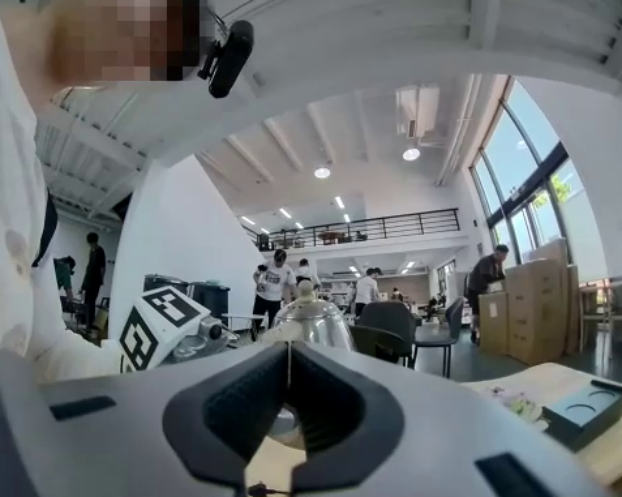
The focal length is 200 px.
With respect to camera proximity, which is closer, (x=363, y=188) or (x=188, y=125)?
(x=188, y=125)

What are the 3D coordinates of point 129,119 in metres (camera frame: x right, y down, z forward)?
(-1.983, -1.461, 1.399)

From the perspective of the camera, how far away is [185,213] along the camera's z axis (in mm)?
2879

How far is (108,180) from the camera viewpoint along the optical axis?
7.205ft

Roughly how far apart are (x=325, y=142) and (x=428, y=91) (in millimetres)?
3254

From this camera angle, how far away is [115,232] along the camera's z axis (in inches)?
138.91

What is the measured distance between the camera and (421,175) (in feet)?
21.372

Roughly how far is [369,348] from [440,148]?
6.899m

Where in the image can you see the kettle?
[307,317]

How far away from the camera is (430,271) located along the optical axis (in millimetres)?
7197

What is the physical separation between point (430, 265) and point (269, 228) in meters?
6.744

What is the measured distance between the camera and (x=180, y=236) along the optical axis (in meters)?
2.717

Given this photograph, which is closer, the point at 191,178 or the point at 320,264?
the point at 191,178

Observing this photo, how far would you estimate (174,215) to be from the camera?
260.7cm

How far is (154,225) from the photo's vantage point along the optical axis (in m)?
1.856

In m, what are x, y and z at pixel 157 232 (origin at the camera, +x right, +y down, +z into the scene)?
(-1.799, -0.179, 1.896)

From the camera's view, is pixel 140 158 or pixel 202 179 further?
pixel 202 179

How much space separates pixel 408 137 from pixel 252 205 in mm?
6051
